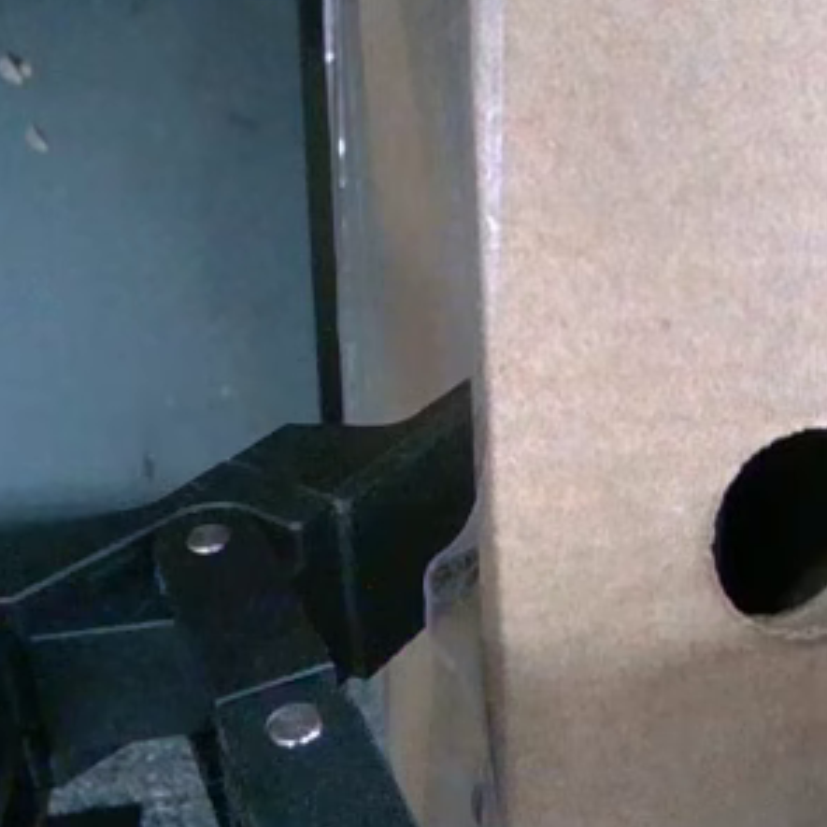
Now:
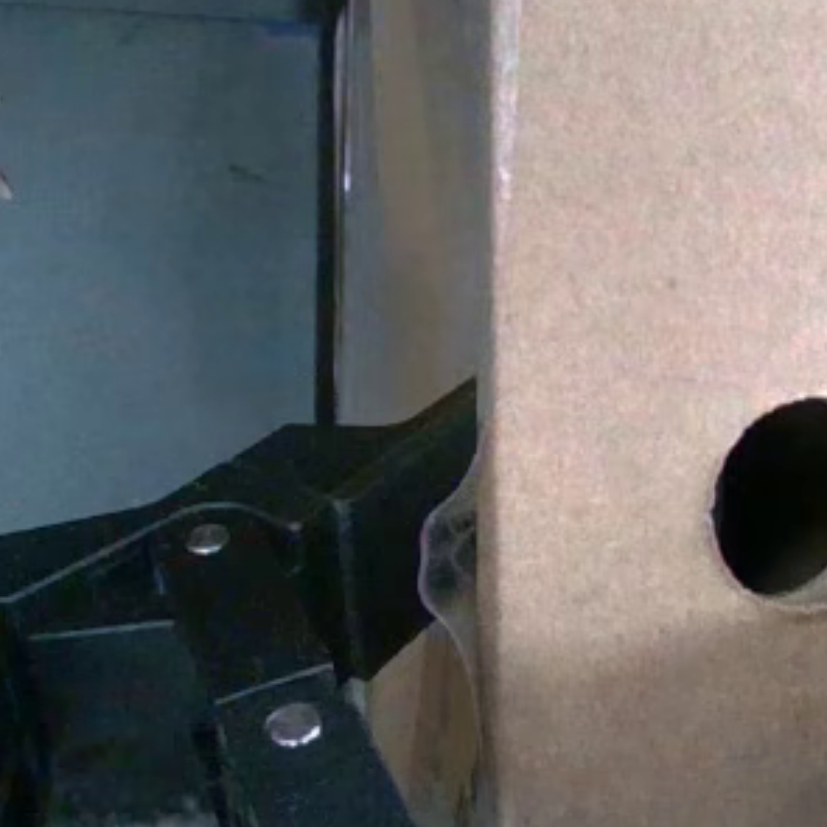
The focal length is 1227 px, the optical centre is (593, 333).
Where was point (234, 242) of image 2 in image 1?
[237, 179]
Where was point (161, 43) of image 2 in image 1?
[163, 11]
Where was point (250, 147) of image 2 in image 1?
[246, 96]
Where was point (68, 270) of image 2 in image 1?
[99, 210]
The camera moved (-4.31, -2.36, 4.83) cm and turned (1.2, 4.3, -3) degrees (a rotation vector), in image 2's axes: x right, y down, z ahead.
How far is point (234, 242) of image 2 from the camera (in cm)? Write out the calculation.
In image 1: (237, 179)
Lens distortion: small
Corrected for the turn = (237, 179) rotated by (-1.2, -4.3, 3) degrees = (144, 180)
Parallax in x = 144 - 234 = -90 px
Pixels from centre = 144 - 593 = -449 px
Depth = (focal length · move right - pixels from centre · move ahead) / parallax = (1227 · (-4.31) - (-449) · 4.83) / (-90) = (-5288.37 - (-2168.67)) / (-90) = -3119.7 / (-90) = 34.7 cm
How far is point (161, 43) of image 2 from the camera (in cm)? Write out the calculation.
In image 1: (163, 11)
Lens distortion: small
Corrected for the turn = (163, 11) rotated by (-1.2, -4.3, 3) degrees = (77, 4)
Parallax in x = 77 - 161 = -84 px
Pixels from centre = 77 - 593 = -516 px
Depth = (focal length · move right - pixels from centre · move ahead) / parallax = (1227 · (-4.31) - (-516) · 4.83) / (-84) = (-5288.37 - (-2492.28)) / (-84) = -2796.09 / (-84) = 33.3 cm
